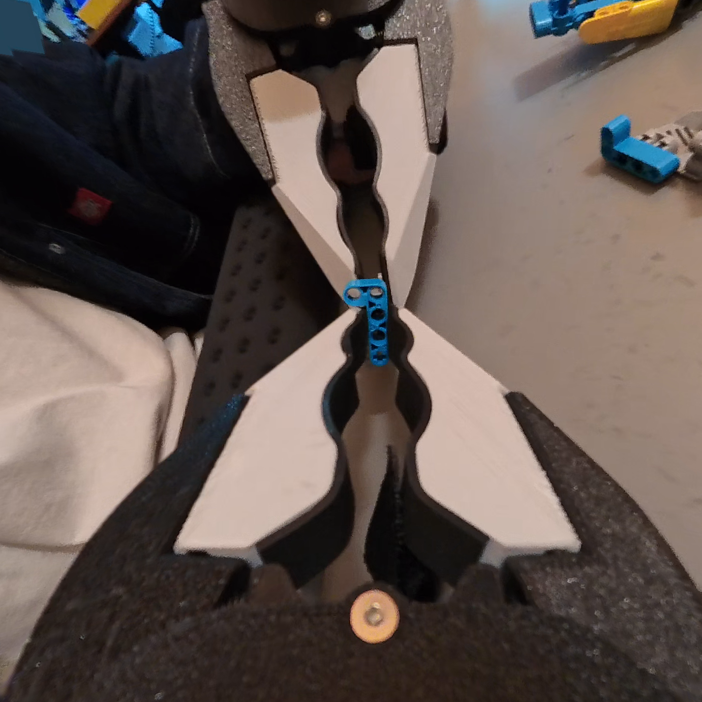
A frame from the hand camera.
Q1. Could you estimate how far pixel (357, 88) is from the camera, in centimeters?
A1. About 15.5 cm from the camera.

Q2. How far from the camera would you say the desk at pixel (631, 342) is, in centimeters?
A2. Roughly 13.4 cm from the viewpoint.

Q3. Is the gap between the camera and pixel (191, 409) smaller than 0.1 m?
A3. Nope.

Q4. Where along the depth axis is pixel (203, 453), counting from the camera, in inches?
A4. Its depth is about 3.2 in.

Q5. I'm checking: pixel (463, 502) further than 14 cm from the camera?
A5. Nope.

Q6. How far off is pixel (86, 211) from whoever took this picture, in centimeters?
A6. Somewhere near 33.5 cm.

